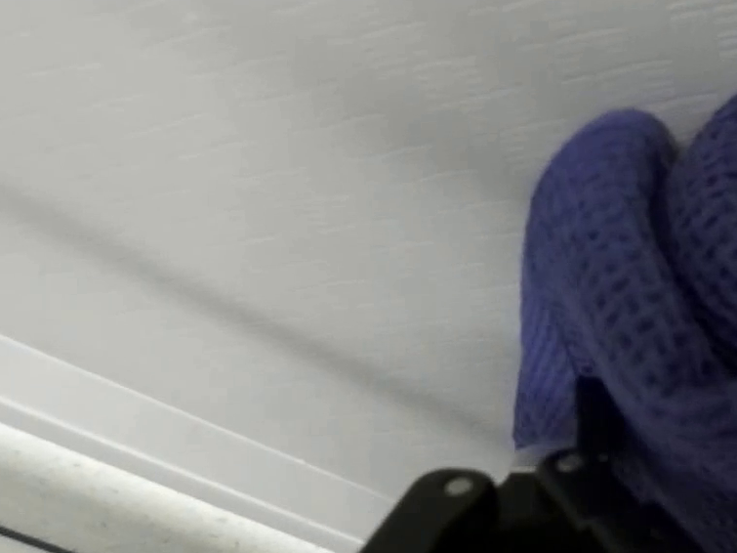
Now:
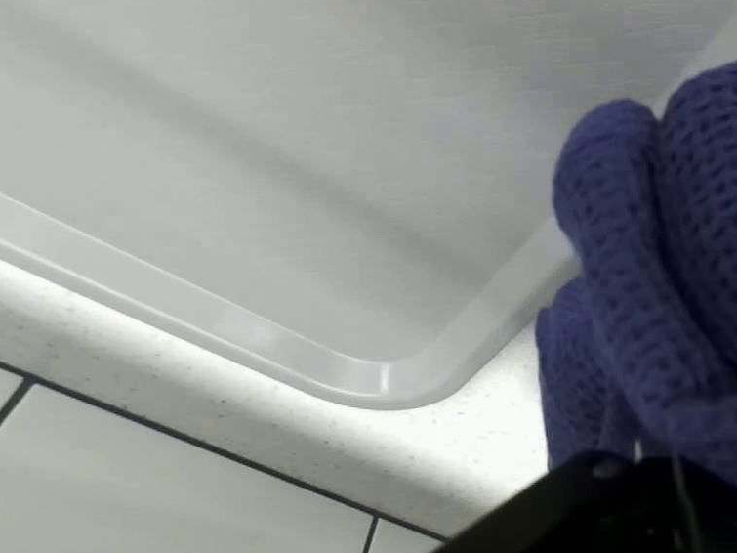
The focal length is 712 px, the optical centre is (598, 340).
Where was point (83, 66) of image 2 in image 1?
[268, 248]
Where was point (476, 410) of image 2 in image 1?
out of view
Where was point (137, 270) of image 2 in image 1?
[308, 479]
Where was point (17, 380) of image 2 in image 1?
out of view
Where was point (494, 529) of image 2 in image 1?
on the gripper
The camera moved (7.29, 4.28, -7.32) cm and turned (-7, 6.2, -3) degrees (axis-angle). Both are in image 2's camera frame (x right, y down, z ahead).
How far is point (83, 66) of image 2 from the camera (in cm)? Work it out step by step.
Match in image 1: (268, 248)
Lens distortion: small
Corrected for the turn = (268, 248) rotated by (7, -6.2, 3) degrees = (167, 128)
Shift in x = 167 − 83 = 84 px
Pixels from centre = 167 − 598 = -431 px
Depth = (focal length × move right − pixels from centre × move ahead) / shift = (712 × 7.29 − (-431) × (-7.32)) / 84 = (5190.48 − 3154.92) / 84 = 2035.56 / 84 = 24.2 cm
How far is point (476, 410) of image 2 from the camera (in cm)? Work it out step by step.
Match in image 1: out of view, so can't triangulate
Depth by eye ≈ 38.0 cm
